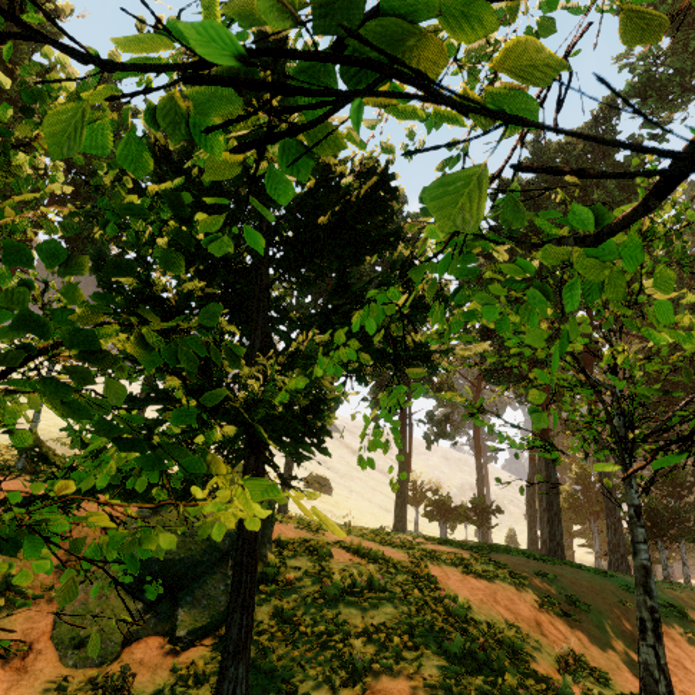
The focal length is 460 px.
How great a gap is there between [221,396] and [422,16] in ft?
4.54

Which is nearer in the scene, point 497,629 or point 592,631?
point 497,629

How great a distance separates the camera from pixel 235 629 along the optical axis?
6956mm

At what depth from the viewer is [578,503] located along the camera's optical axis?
47019 mm

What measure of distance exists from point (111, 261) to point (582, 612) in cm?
1917

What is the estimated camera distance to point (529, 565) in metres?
18.4

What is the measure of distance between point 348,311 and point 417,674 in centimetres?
711

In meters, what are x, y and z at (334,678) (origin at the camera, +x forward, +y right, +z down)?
(8.44, -0.27, 6.31)

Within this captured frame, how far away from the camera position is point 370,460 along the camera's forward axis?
365 cm

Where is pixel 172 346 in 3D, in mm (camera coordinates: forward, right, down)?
(1445, -571, -2)

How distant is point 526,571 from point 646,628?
8204mm

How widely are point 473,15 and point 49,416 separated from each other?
157 ft

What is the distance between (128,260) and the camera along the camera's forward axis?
1.12 metres

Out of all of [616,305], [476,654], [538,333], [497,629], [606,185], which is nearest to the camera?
[616,305]

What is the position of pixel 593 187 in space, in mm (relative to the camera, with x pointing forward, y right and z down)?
(38875, 19372, -12639)

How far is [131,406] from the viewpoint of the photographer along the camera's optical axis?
17.5 ft

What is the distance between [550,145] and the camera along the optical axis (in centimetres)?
4350

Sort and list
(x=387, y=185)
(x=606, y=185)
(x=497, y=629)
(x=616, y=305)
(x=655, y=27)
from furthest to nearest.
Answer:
1. (x=606, y=185)
2. (x=497, y=629)
3. (x=387, y=185)
4. (x=616, y=305)
5. (x=655, y=27)

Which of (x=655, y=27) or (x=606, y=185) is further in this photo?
(x=606, y=185)

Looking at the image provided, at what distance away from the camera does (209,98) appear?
1.42 meters

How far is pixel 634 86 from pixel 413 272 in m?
38.6

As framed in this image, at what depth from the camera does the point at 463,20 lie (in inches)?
47.0

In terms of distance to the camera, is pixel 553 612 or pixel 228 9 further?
pixel 553 612
